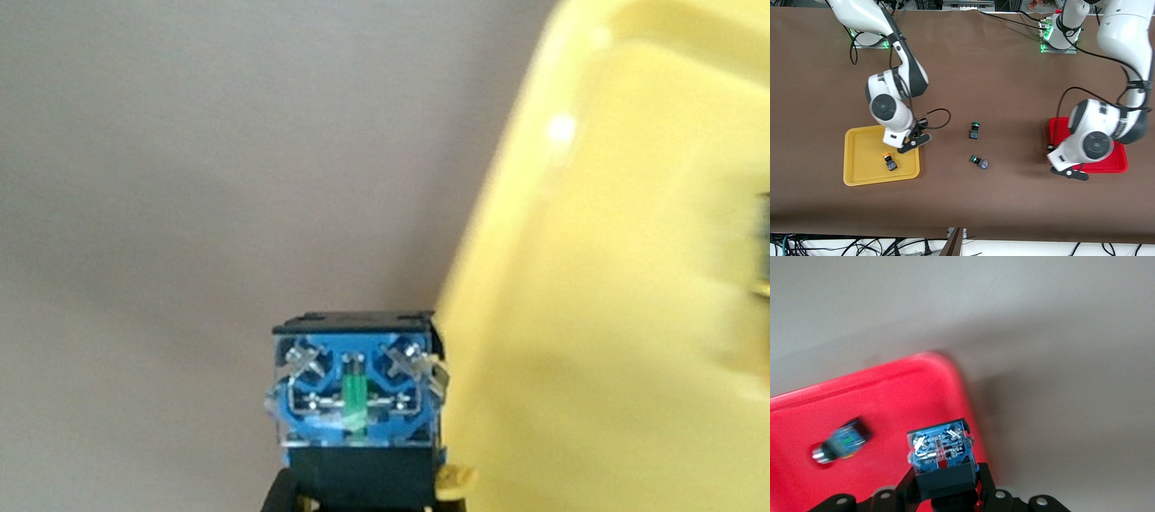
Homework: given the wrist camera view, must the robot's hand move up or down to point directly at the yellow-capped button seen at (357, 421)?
Up.
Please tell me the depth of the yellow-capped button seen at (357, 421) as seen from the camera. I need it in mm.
~130 millimetres.
